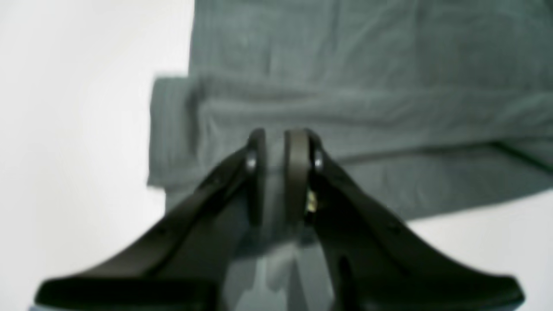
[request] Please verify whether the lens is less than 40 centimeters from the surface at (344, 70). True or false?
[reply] True
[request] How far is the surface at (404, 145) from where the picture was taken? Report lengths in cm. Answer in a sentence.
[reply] The estimated depth of the surface at (404, 145) from the camera is 19.7 centimeters.
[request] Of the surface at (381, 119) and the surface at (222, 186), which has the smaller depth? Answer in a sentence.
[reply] Looking at the surface at (381, 119) and the surface at (222, 186), the camera sits closer to the surface at (222, 186).
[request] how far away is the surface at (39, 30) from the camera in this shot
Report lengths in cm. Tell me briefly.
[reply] The surface at (39, 30) is at a depth of 17.6 centimeters.
